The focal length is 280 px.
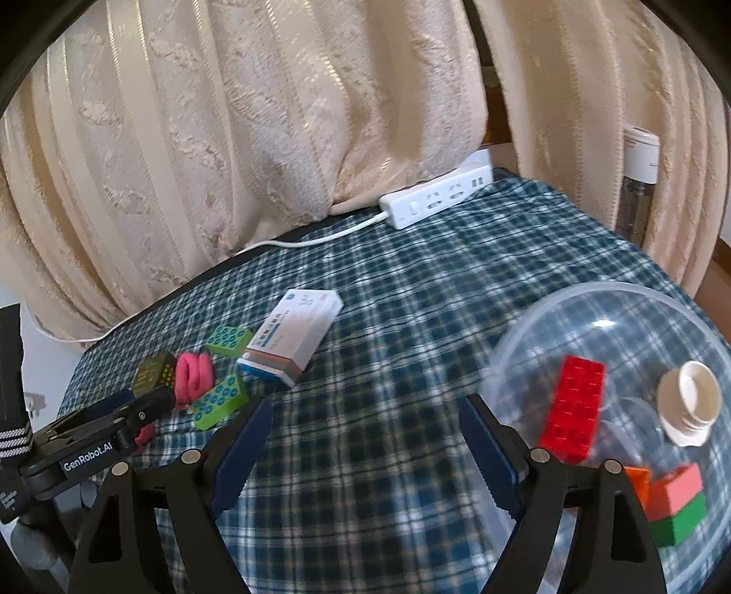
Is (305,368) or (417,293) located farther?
(417,293)

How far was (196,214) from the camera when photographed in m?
0.390

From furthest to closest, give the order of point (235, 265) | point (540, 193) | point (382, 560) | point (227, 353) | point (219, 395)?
point (235, 265) > point (540, 193) > point (227, 353) > point (219, 395) > point (382, 560)

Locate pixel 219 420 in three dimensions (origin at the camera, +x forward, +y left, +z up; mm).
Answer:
(220, 135, -90)

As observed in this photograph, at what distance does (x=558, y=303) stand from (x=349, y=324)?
0.178 m

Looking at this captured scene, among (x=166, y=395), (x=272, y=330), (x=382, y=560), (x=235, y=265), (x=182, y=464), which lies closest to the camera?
(x=182, y=464)

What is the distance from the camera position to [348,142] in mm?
352

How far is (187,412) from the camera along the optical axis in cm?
22.6

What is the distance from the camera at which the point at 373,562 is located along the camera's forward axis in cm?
11.6

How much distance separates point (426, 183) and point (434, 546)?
1.270 ft

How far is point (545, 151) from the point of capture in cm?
36.7

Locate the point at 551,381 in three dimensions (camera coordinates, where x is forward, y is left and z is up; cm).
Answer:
(16.0, -12.6, -4.1)

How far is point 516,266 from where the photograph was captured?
245 mm

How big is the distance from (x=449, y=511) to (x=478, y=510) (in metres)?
0.016

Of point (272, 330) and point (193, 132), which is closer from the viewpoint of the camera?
point (272, 330)

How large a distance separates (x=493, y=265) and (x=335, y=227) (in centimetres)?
25.8

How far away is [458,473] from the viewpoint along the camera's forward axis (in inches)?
5.60

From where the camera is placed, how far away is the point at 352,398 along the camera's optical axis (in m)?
0.201

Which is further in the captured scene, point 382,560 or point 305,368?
point 305,368

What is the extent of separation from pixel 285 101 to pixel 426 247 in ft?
0.847

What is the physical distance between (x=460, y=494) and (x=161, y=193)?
563 millimetres

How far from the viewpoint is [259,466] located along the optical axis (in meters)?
0.180

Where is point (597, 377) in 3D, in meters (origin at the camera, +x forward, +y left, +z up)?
(0.126, -0.139, -0.034)
